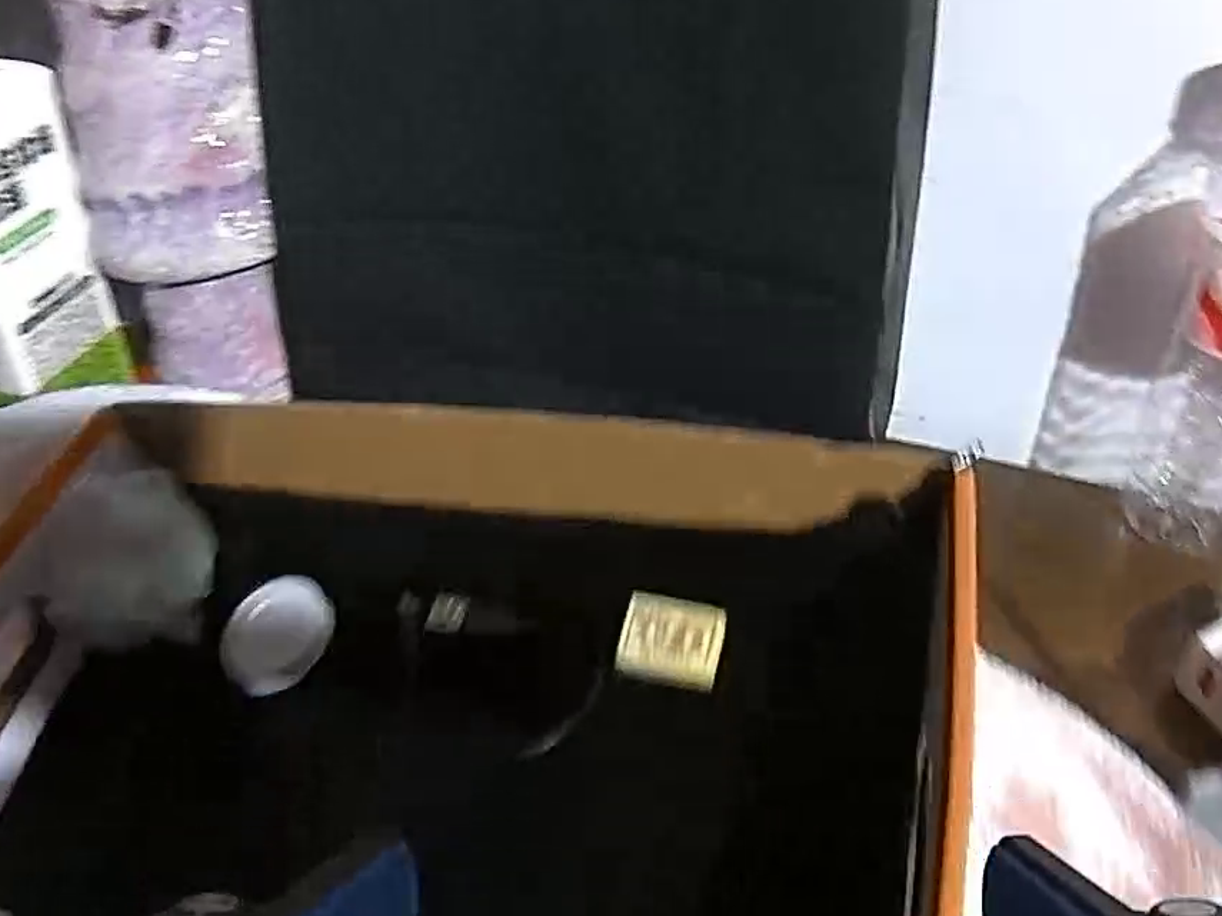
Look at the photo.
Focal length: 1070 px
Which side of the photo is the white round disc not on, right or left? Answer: right
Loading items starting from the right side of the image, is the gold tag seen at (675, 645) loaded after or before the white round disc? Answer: before
